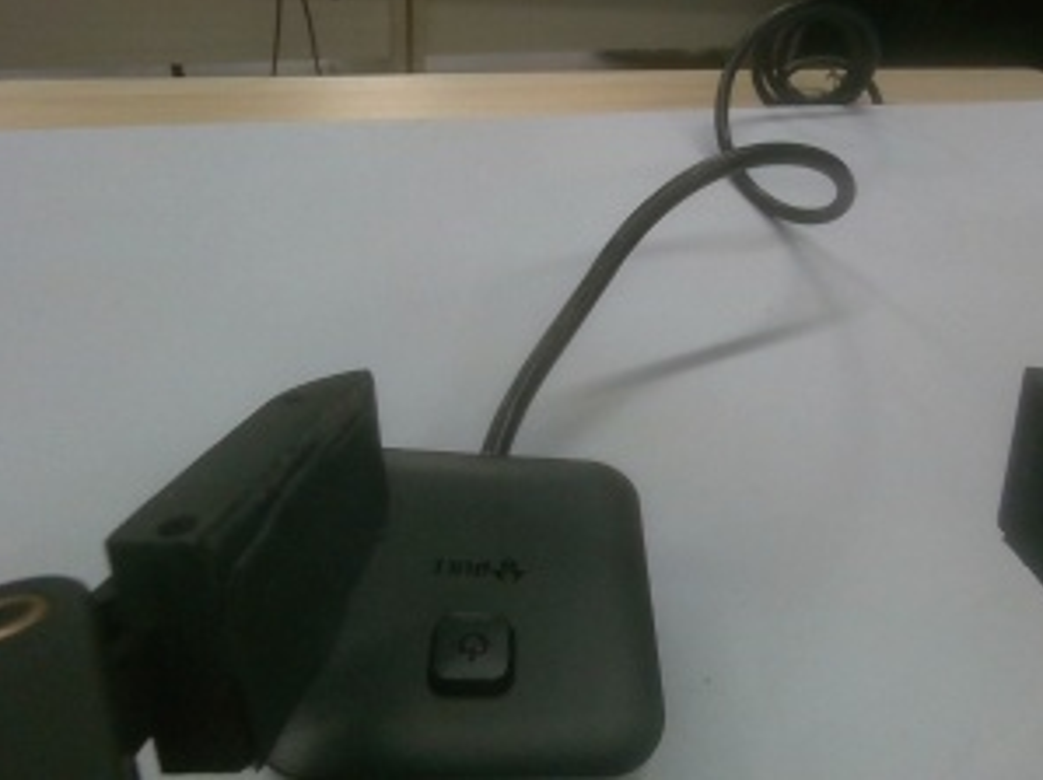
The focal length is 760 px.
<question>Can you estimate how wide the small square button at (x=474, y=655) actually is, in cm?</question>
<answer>roughly 1.2 centimeters</answer>
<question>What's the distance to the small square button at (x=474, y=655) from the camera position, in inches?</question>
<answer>roughly 4.6 inches</answer>
